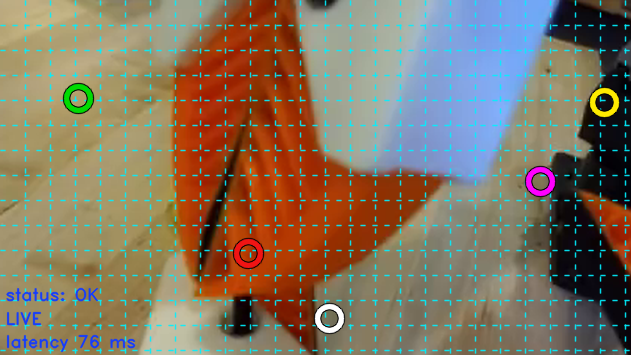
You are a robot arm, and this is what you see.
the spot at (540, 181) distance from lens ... 21.1 inches
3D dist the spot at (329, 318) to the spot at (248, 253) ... 9.6 inches
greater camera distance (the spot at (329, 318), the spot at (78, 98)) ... the spot at (78, 98)
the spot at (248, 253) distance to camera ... 4.9 inches
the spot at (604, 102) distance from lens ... 16.4 inches
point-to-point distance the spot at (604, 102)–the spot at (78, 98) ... 17.8 inches
